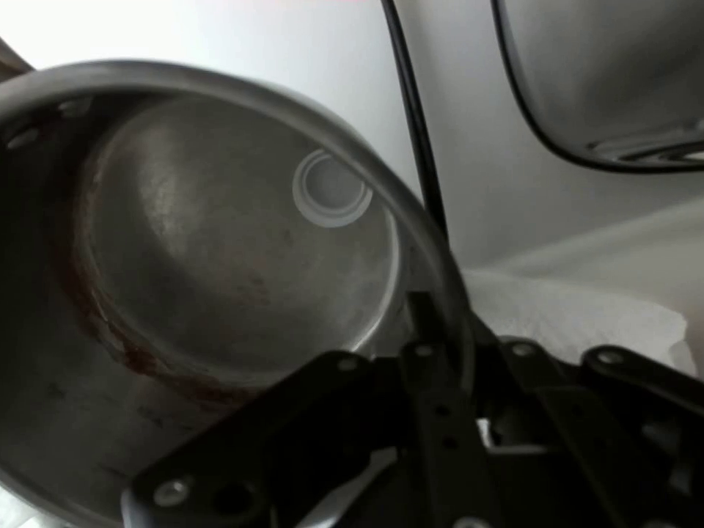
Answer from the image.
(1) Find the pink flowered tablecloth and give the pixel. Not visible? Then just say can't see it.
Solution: can't see it
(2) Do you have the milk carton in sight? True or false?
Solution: False.
